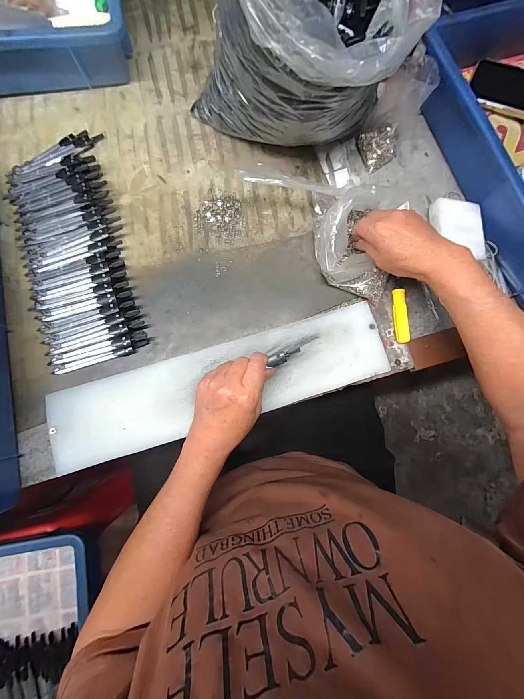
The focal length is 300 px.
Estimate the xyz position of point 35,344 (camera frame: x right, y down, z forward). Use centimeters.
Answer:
(-27.4, -0.7, 35.9)

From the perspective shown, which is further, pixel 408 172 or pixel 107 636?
pixel 408 172

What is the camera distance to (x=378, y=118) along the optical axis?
39.2cm

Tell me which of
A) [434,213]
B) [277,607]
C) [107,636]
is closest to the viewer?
[277,607]

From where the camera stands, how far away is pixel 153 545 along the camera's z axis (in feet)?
0.919

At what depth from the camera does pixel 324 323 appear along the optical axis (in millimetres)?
372

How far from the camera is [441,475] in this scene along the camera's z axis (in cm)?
94.6

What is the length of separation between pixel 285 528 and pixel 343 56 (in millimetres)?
414

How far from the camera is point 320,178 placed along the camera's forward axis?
0.415 metres

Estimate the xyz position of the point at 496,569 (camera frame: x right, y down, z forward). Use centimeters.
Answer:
(14.8, 13.9, 18.7)

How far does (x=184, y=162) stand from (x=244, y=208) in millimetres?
109

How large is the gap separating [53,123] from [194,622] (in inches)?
23.14

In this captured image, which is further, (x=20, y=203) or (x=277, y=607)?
(x=20, y=203)

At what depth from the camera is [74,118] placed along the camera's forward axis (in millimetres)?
411

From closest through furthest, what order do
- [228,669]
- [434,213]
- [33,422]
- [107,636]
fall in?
1. [228,669]
2. [107,636]
3. [33,422]
4. [434,213]

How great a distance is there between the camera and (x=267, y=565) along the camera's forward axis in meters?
0.231

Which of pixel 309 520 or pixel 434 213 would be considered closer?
pixel 309 520

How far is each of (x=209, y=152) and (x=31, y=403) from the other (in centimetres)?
39.7

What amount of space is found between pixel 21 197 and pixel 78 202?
0.253ft

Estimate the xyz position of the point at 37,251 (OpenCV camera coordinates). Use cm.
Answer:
(-28.0, -12.2, 37.1)

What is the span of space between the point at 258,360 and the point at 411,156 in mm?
380

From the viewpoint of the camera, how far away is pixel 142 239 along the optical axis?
15.39 inches

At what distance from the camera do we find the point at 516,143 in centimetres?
43.0
